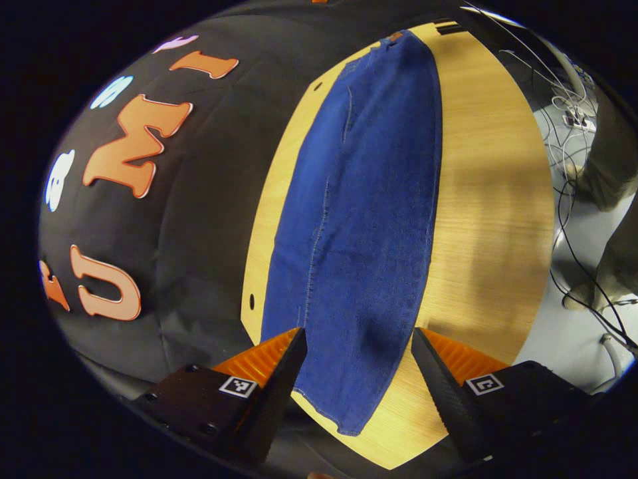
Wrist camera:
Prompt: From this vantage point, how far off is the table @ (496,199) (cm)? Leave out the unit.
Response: 12.5

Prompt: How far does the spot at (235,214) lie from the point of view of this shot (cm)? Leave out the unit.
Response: 74.0

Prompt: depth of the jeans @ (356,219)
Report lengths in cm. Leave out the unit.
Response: 27.4

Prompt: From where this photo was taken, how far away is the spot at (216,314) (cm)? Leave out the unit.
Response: 71.3

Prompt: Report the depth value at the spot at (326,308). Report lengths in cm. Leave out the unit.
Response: 29.6

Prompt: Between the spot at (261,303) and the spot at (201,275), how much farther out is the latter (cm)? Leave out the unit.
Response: 10.6

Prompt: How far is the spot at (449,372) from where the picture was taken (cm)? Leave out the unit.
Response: 7.1

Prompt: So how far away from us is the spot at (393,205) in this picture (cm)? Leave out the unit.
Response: 22.1

